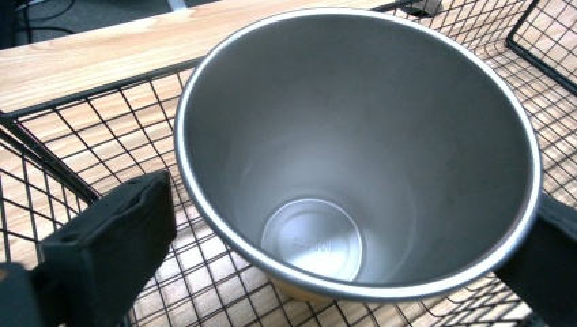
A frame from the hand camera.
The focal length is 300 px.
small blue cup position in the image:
Not found.
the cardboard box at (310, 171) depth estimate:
Not in view.
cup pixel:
(354, 149)
